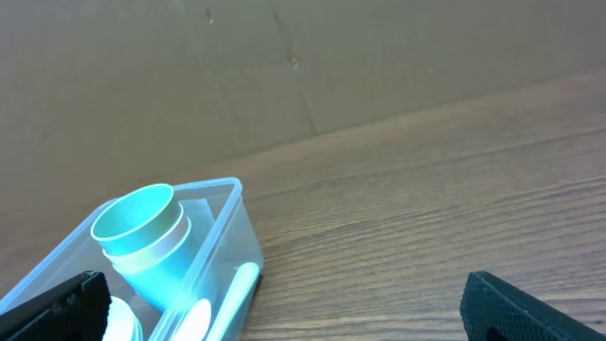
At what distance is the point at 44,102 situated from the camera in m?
0.648

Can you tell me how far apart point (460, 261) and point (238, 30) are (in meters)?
0.437

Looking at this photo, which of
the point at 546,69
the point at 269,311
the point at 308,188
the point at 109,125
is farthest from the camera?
the point at 109,125

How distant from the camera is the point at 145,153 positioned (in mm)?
685

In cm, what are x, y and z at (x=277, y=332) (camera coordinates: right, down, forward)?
(-2.2, 13.5, 31.4)

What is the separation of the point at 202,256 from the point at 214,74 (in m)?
0.398

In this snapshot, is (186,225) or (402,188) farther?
(402,188)

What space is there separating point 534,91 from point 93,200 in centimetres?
77.2

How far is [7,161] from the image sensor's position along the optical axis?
0.727 m

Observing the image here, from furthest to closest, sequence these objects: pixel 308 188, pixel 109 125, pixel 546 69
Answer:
pixel 109 125
pixel 546 69
pixel 308 188

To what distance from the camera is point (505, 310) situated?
0.081 metres

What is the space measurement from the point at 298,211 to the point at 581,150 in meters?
0.304

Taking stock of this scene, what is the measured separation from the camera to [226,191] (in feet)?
1.189

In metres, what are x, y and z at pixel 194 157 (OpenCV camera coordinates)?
(-0.202, -0.024, 0.679)

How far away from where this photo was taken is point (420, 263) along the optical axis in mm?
332

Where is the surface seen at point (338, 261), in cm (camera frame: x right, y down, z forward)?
(3.3, 8.7, 36.4)

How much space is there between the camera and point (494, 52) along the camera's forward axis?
1.776ft

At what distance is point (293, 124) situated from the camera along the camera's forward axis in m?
0.627

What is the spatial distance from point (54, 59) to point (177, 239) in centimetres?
50.2

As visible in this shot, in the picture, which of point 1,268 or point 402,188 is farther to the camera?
point 1,268

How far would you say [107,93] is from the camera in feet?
2.062

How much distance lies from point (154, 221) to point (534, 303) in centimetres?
26.8

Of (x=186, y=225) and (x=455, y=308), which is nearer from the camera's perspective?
(x=455, y=308)
